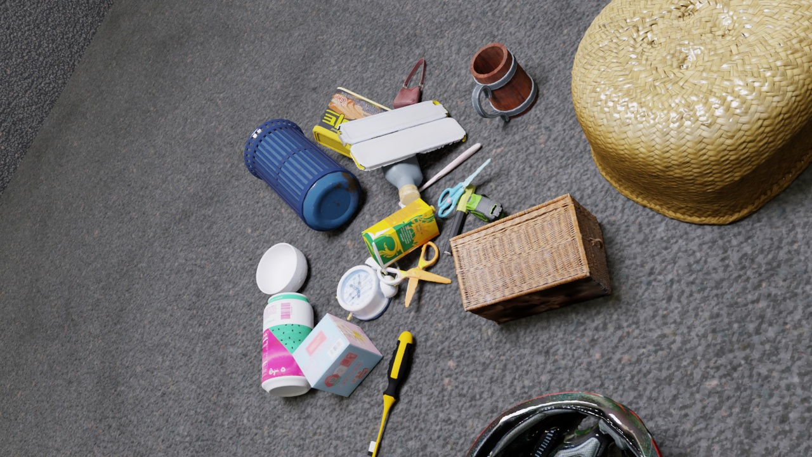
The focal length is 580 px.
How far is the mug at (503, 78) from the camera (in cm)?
96.2
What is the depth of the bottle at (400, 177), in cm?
103.0
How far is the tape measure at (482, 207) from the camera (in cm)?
91.4
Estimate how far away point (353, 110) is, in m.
1.08
